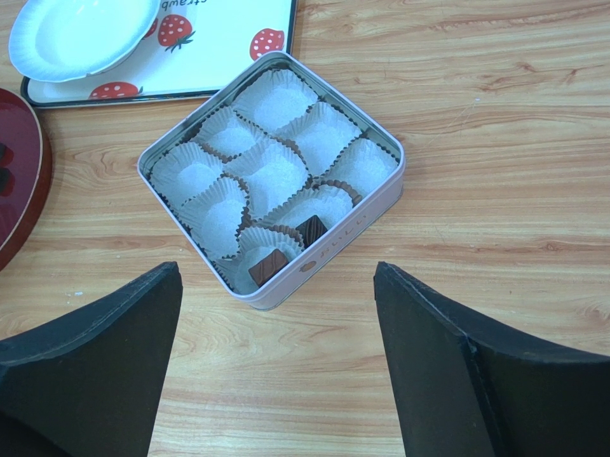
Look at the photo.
### Which side of the image centre has room free of the strawberry-print tray at <210, 35>, left or right?
Right.

### Sweeping your eyes across from the right edge, would the strawberry-print tray at <210, 35> be seen before or after the midpoint?
After.

